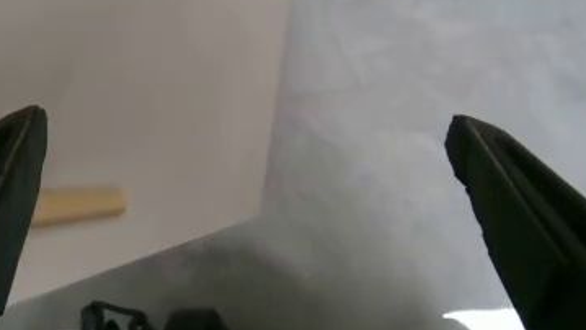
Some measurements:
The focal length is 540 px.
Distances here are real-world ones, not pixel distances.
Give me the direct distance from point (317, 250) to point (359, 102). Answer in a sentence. I'd say 20.4 cm.
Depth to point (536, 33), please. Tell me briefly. About 69.8 cm from the camera.
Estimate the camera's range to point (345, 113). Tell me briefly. Maybe 72.6 cm.
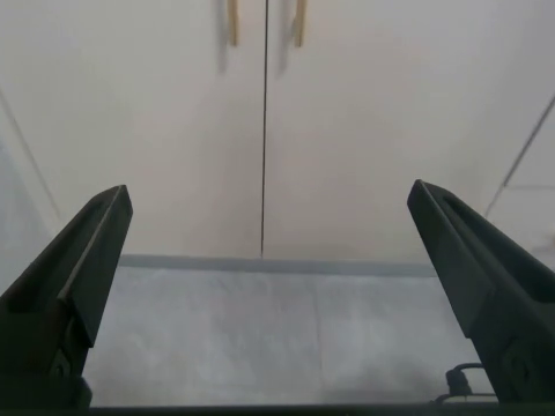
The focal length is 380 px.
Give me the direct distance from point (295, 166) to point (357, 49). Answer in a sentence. I'd say 19.4 cm.
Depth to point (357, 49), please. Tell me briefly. About 47.7 cm from the camera.
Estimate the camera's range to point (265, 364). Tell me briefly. Maybe 71.0 cm.
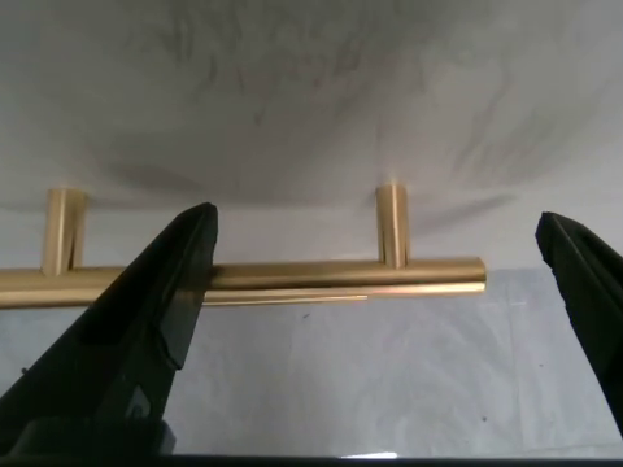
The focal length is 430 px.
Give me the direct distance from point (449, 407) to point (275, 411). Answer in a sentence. I'd say 20.9 cm.
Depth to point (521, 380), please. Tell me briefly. About 50.9 cm from the camera.
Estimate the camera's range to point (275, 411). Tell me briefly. Maybe 50.0 cm.
